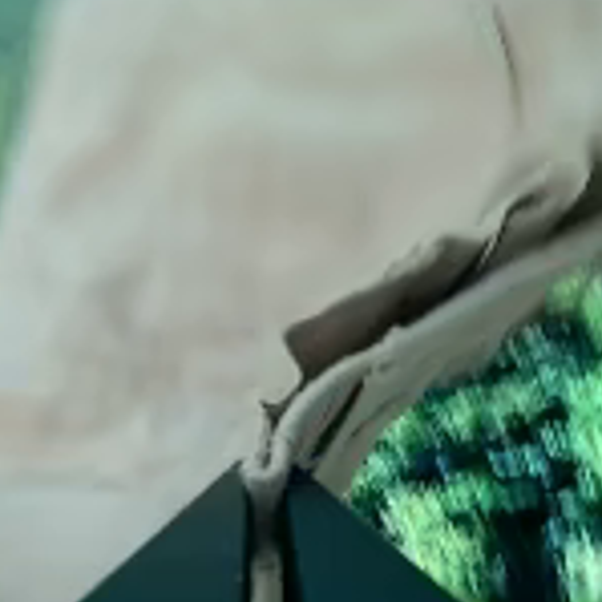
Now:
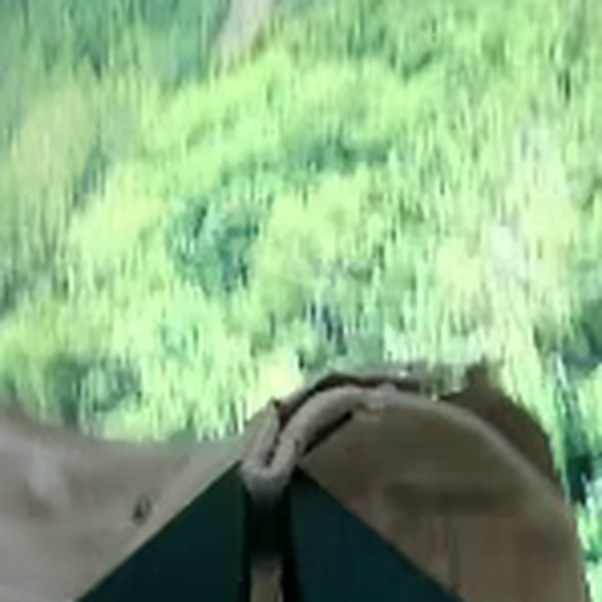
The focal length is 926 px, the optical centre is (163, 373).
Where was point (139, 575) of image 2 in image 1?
on the gripper
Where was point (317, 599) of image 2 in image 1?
on the gripper
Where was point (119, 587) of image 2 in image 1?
on the gripper
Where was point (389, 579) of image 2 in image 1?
on the gripper
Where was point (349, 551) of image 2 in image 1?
on the gripper
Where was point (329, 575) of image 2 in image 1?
on the gripper
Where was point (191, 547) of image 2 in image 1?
on the gripper
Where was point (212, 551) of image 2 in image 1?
on the gripper
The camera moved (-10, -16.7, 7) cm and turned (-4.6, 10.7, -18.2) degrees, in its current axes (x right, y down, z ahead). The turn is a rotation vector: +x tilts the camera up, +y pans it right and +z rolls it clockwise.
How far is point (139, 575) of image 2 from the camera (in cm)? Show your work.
In image 1: it moves with the camera, so can't triangulate
Estimated depth: about 11.6 cm
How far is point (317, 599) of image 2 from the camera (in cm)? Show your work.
In image 1: it moves with the camera, so can't triangulate
Estimated depth: about 11.8 cm
